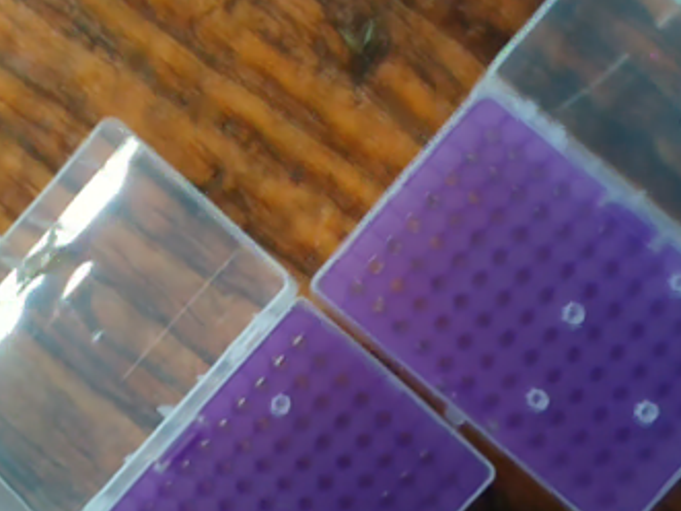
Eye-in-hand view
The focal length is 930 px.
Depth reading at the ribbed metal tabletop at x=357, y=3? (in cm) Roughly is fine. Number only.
no ribbed metal tabletop in view
Less than 18 centimeters from the camera: is that where the spot at pixel x=101, y=155 is? Answer yes or no.
no
Find the distance between the spot at pixel x=165, y=277 and the spot at pixel x=217, y=268. (in cm) Roughly is fine. Number only.
2
Find any open lids and give the pixel.
x=91, y=332
